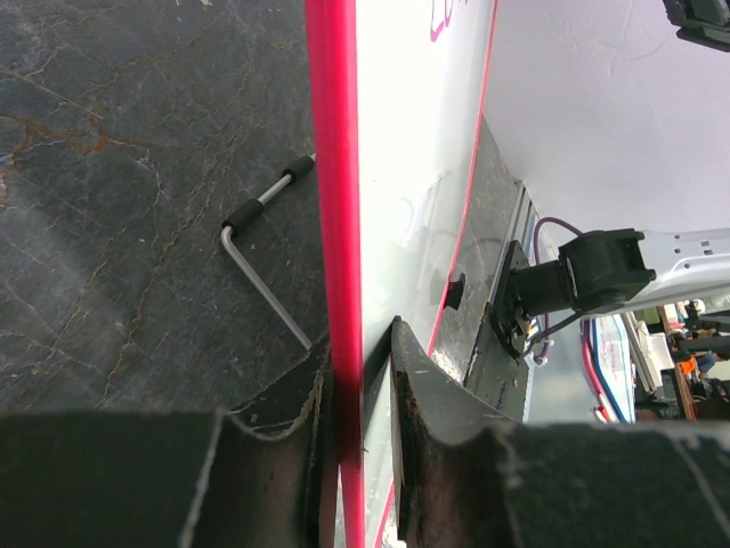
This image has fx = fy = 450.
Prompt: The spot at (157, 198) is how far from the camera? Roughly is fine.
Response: about 21 cm

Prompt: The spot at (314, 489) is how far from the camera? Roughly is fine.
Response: about 8 cm

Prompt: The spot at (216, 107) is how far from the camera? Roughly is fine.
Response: about 25 cm

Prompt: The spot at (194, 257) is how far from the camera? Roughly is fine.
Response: about 22 cm

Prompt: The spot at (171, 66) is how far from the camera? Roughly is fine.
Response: about 24 cm

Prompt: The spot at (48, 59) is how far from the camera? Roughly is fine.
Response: about 18 cm

